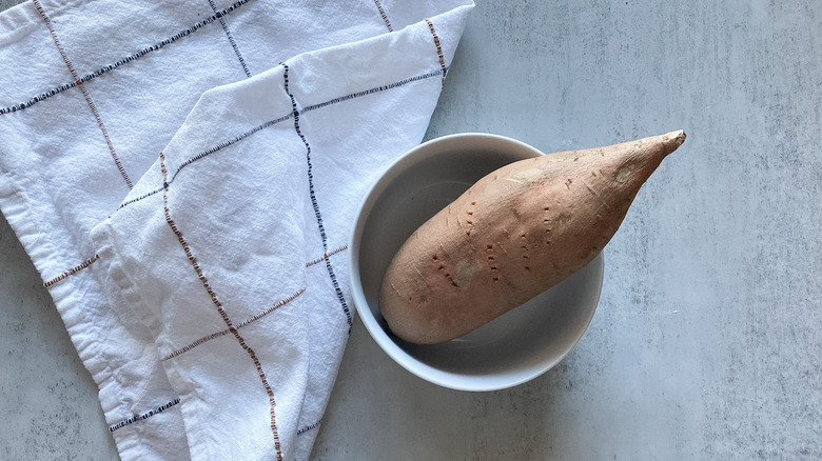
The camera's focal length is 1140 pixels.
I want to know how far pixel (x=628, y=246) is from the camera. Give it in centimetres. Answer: About 72.6 centimetres.
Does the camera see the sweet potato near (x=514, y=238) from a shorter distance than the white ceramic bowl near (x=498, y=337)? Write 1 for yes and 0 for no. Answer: 1
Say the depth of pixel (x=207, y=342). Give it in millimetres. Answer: I'd estimate 683 millimetres.
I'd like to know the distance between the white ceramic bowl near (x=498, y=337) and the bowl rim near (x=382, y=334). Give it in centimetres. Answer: About 8.3 centimetres, straight-line.
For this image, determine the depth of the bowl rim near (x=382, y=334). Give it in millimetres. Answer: Looks like 658 millimetres.
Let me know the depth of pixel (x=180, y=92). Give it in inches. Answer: Looks like 27.5 inches.
